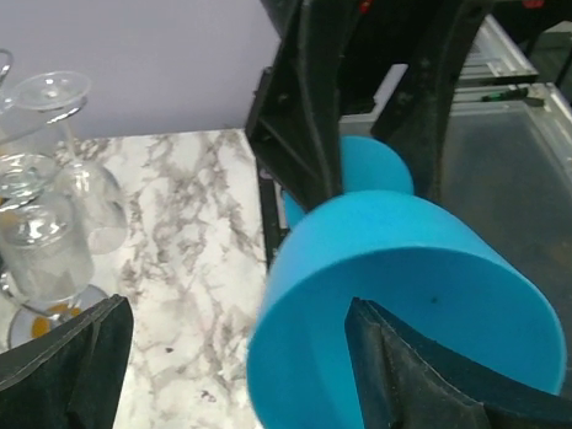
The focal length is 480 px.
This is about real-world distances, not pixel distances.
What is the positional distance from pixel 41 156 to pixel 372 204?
0.308m

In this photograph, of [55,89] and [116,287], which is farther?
[116,287]

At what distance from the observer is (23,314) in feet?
2.078

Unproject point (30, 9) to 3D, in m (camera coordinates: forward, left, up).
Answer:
(0.754, 0.402, 0.322)

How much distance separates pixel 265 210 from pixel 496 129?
1.568 ft

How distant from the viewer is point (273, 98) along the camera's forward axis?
24.2 centimetres

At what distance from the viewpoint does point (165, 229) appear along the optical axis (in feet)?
2.493

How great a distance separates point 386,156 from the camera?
275 mm

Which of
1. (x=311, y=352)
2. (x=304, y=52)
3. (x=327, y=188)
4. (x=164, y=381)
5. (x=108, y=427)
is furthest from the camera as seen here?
(x=164, y=381)

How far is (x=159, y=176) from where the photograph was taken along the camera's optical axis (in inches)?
33.08

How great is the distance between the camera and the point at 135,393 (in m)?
0.579

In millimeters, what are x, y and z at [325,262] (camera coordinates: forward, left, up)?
(122, -10, -12)

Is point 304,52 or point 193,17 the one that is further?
point 193,17

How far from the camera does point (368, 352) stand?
125 mm

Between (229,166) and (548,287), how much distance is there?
1.759 feet

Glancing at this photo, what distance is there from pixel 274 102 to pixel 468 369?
17.9cm

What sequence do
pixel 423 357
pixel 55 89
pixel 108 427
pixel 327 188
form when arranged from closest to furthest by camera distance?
1. pixel 423 357
2. pixel 108 427
3. pixel 327 188
4. pixel 55 89

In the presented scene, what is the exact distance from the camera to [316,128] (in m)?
0.230

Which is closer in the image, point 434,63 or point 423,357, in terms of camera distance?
point 423,357

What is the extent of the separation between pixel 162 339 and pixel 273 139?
17.91 inches

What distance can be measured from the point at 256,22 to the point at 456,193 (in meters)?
0.436

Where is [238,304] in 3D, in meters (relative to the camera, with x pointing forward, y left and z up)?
(0.671, 0.068, -0.127)

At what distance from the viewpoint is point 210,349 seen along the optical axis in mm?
624
